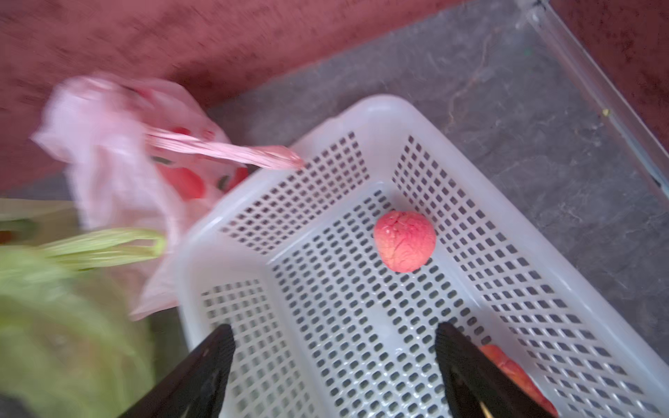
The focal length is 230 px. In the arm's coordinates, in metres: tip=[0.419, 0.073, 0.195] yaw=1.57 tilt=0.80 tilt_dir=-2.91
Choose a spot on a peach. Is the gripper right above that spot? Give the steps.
Peach: at (404, 241)
Going straight down, the gripper lands at: (370, 304)
Offset right in the picture ~ 0.039 m
Offset up in the picture ~ 0.056 m
Picture right, in the arm's axes = (cos(yaw), sin(yaw)) = (cos(1.57), sin(1.57)) = (0.001, 1.000)
Picture up, in the arm's axes = (-sin(yaw), cos(yaw)) = (-1.000, 0.001)
Move = offset right * picture right + offset up * picture up = 0.039 * (0.001, 1.000) + 0.056 * (-1.000, 0.001) = (-0.056, 0.039) m
New position = tip + move = (0.419, 0.073) + (-0.056, 0.039) = (0.363, 0.112) m
Length of the move = sqrt((-0.056)**2 + 0.039**2) = 0.068 m
Lined up (within 0.02 m)? 0.068 >= 0.02, so no
